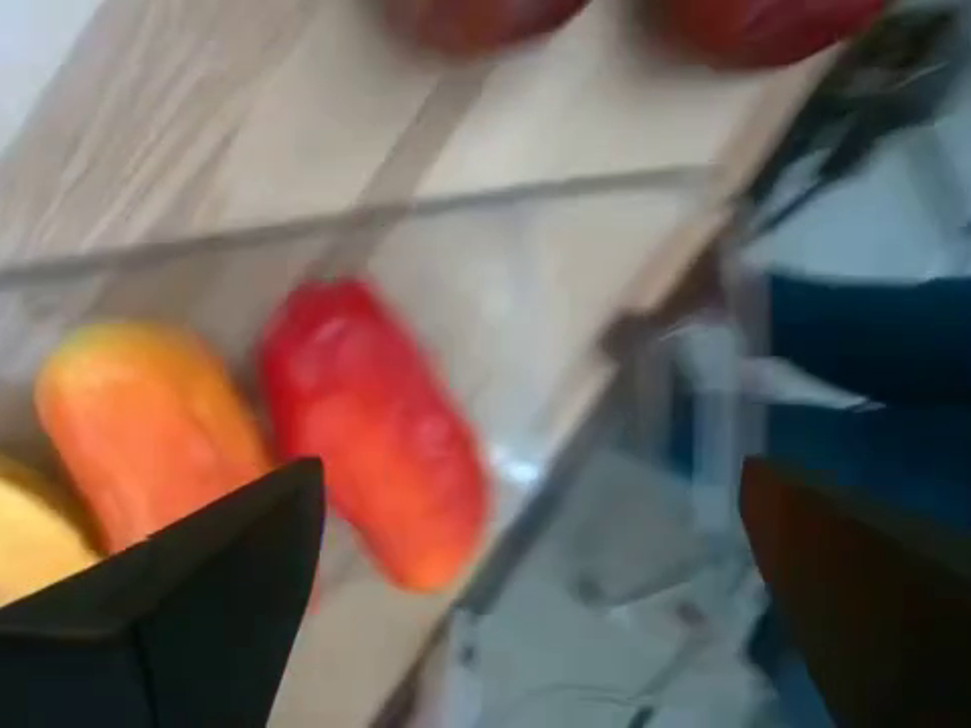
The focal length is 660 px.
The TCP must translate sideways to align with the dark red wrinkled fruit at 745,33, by 7.7cm to the right.
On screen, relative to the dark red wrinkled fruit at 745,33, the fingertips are lower.
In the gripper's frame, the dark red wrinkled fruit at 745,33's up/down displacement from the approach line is 8.8cm up.
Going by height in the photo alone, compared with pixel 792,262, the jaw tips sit lower.
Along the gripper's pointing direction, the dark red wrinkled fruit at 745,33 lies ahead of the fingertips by 14.8cm.
